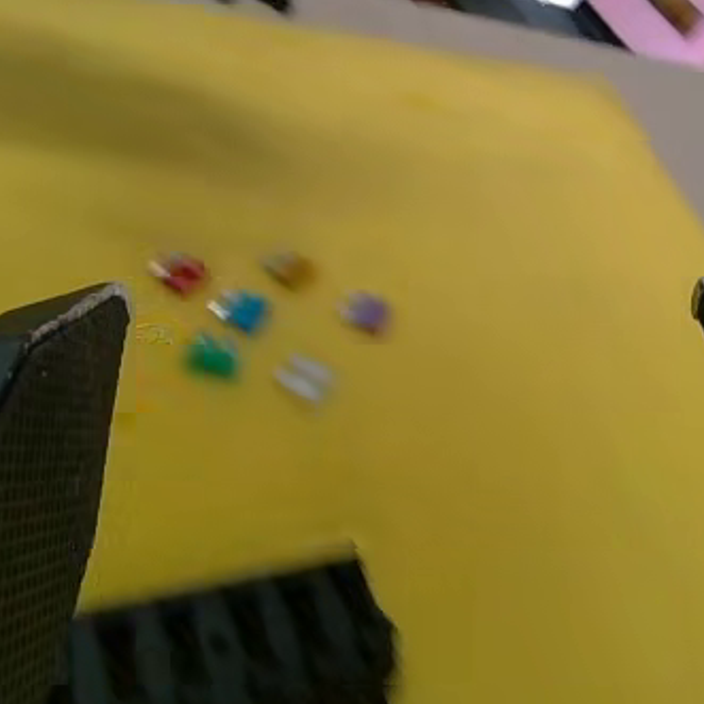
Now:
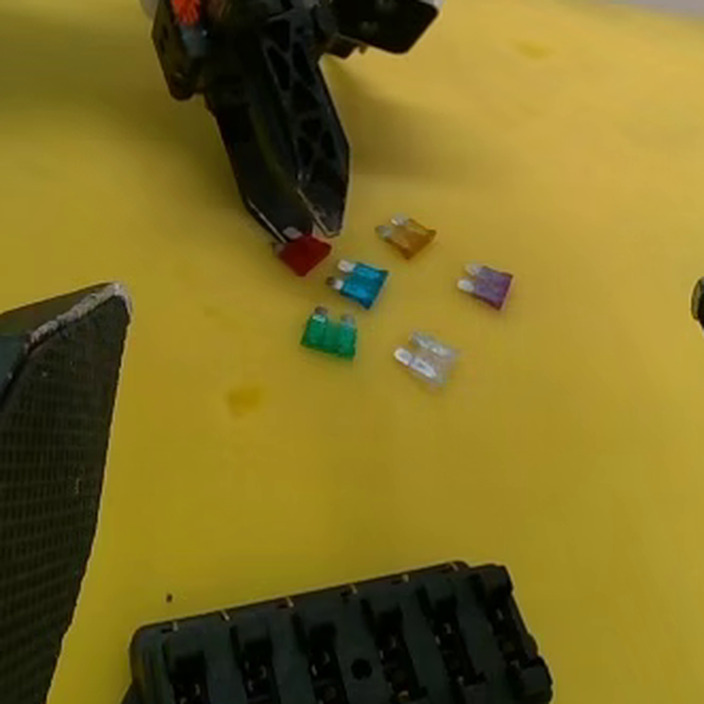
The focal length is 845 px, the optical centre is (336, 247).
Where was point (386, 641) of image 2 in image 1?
[244, 619]
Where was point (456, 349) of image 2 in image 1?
[334, 371]
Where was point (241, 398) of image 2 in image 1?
[122, 416]
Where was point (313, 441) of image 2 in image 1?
[192, 454]
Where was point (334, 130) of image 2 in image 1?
moved
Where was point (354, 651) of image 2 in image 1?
[212, 633]
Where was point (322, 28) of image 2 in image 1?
moved
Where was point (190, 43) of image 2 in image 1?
moved
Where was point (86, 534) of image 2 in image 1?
on the gripper
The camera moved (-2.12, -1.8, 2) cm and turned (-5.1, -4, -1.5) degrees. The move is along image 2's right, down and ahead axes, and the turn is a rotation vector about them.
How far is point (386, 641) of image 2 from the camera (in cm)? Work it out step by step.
In image 1: (244, 619)
Lens distortion: small
Without the rotation = (244, 619) rotated by (5.1, 4, 1.5) degrees = (297, 529)
Disparity in y = 529 − 641 = -112 px
Pixels from centre = 529 − 247 = 282 px
Depth = (focal length × move down − pixels from centre × move ahead) ÷ disparity = (845 × (-1.8) − 282 × 2) ÷ (-112) = (-1521 − 564) ÷ (-112) = -2085 ÷ (-112) = 18.6 cm
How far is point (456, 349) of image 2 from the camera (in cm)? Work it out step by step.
In image 1: (334, 371)
Lens distortion: small
Without the rotation = (334, 371) rotated by (5.1, 4, 1.5) degrees = (391, 296)
Disparity in x = 391 − 456 = -65 px
Pixels from centre = 391 − 336 = 55 px
Depth = (focal length × move right − pixels from centre × move ahead) ÷ disparity = (845 × (-2.12) − 55 × 2) ÷ (-65) = (-1791.4 − 110) ÷ (-65) = -1901.4 ÷ (-65) = 29.3 cm
